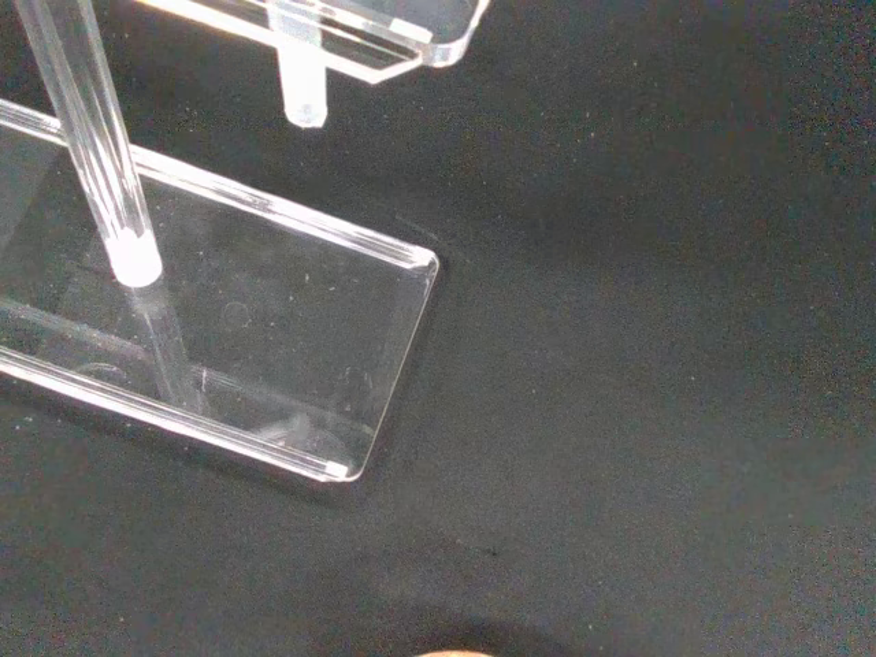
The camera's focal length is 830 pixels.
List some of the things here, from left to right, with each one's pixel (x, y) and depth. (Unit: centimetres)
1. clear acrylic stand: [152, 288], 29.8 cm
2. clear acrylic stand: [372, 41], 12.5 cm

